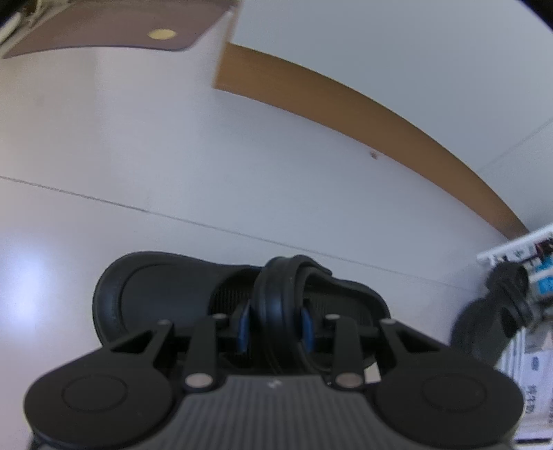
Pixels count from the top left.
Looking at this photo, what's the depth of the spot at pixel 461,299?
38.9 centimetres
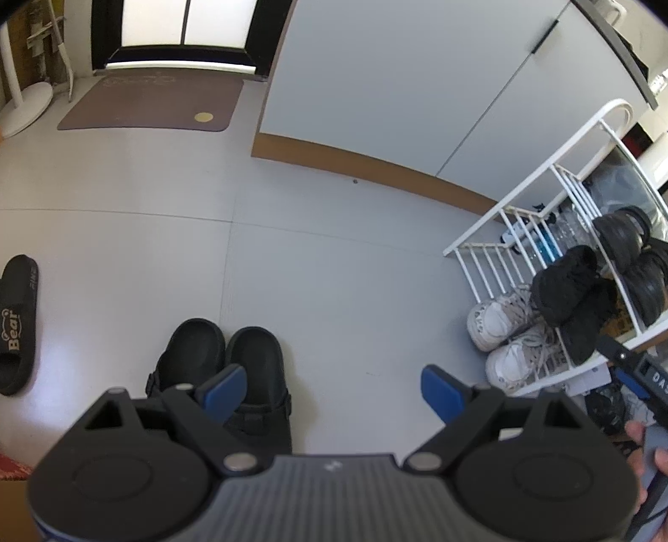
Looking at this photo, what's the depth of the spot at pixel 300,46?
50.3 centimetres
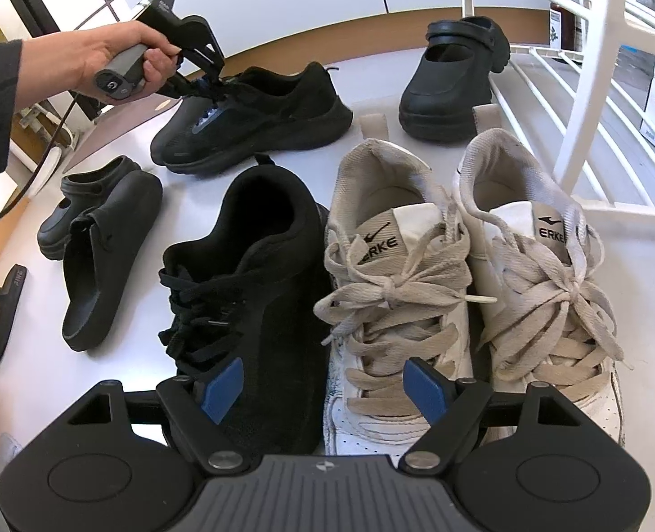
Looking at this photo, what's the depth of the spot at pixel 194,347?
18.7 centimetres
